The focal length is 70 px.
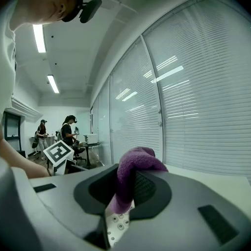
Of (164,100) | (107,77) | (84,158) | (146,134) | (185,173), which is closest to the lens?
(185,173)

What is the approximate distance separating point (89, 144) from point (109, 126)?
796mm

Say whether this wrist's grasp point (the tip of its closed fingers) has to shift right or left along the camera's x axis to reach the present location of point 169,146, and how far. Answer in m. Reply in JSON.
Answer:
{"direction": "right", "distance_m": 0.355}

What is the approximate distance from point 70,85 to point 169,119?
457.0 cm

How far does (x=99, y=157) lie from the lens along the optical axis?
237.4cm

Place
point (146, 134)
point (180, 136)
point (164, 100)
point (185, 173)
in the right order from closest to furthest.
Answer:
point (185, 173) → point (180, 136) → point (164, 100) → point (146, 134)

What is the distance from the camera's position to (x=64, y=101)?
134.59 inches

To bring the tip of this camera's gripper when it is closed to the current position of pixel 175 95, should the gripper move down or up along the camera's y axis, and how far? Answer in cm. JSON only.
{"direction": "up", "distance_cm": 28.2}

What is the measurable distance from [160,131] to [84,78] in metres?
3.88

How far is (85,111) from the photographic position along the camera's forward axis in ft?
13.23

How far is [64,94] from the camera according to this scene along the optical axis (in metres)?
3.44

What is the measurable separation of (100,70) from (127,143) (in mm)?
2924

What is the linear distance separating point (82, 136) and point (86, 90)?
267.6 centimetres

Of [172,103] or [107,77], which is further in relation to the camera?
[107,77]

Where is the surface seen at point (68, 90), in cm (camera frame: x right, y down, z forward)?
(-331.4, -206.4, 351.6)

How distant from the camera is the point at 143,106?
733 mm

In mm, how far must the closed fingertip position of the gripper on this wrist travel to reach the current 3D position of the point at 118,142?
1106

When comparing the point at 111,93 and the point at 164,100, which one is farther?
the point at 111,93

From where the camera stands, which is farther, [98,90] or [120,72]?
[98,90]

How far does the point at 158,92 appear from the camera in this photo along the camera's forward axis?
577 millimetres

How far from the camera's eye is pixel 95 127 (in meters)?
2.88

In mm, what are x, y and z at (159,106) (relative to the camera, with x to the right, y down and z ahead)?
(276, -156, 574)

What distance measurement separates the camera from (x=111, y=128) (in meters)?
1.44

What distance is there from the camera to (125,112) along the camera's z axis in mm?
1027

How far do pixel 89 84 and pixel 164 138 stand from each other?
13.666 ft

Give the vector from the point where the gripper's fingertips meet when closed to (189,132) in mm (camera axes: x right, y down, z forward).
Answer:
(434, -13, 295)

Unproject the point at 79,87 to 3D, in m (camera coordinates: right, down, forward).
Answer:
(-2.515, -2.119, 3.464)
